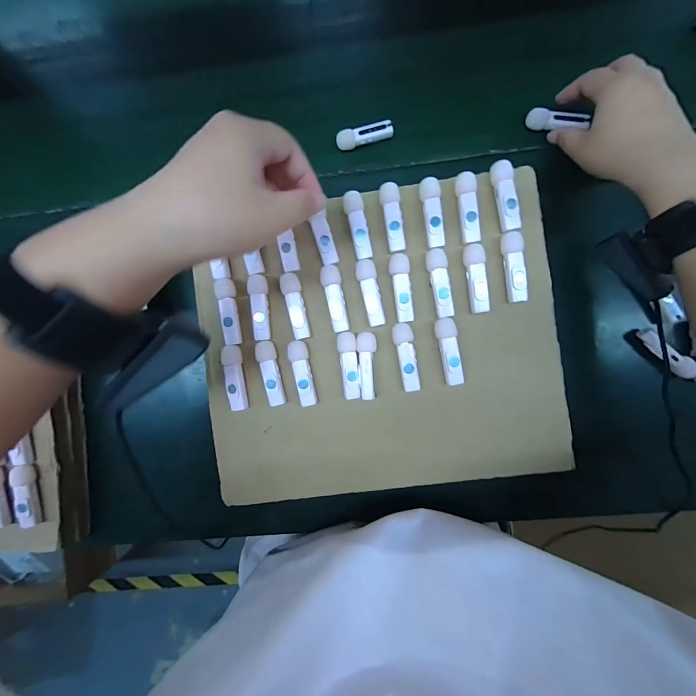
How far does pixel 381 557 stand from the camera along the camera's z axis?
0.827 feet

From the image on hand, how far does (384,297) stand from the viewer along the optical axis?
0.31 meters

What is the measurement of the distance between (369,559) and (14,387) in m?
0.26

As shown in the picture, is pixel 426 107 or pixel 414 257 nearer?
pixel 414 257

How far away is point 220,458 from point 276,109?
46.9 centimetres

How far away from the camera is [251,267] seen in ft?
1.01

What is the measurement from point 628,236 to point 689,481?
0.24 meters

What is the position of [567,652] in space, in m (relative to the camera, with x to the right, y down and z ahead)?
(0.127, 0.177, 0.181)

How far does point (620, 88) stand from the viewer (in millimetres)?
261

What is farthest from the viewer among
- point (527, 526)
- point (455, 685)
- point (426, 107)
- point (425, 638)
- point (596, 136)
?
point (527, 526)

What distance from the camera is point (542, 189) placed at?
352 millimetres

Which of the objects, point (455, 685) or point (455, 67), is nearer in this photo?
point (455, 685)

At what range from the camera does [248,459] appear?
1.053 ft

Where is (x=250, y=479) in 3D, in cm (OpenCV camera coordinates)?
(-10.0, 13.5, 32.1)

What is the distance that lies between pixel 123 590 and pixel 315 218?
143.0 cm

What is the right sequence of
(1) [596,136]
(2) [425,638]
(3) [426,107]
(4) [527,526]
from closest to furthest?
1. (2) [425,638]
2. (1) [596,136]
3. (3) [426,107]
4. (4) [527,526]

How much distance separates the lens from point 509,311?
29.9cm

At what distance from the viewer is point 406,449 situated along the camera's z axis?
31.9 cm

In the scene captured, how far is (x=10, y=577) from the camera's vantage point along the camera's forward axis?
2.740 ft

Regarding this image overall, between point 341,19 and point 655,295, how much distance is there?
61.5 centimetres

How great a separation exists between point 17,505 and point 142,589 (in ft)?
3.46

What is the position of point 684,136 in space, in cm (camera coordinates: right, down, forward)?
(26.4, -16.6, 24.6)

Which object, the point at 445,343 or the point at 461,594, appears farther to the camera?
the point at 445,343
